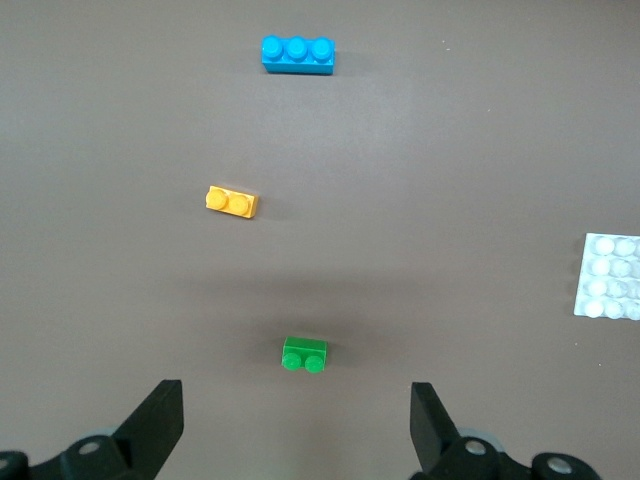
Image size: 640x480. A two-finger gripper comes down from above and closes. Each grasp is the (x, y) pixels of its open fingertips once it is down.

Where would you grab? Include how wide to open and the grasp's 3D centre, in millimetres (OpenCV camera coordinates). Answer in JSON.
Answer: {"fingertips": [[298, 76], [299, 34]], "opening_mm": 54, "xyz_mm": [-32, -253, 518]}

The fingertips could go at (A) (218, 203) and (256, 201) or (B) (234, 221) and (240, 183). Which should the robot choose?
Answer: B

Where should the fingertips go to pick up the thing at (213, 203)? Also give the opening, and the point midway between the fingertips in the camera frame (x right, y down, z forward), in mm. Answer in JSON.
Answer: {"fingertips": [[230, 218], [237, 184]], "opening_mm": 50, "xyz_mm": [-126, -60, 548]}

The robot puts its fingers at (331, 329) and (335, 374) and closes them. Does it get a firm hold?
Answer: No

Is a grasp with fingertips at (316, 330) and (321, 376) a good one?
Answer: Yes

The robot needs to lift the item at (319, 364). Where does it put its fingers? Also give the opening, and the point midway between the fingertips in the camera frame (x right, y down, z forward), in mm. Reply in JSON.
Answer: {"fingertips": [[275, 345], [332, 362]], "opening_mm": 88, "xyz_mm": [-29, 163, 577]}

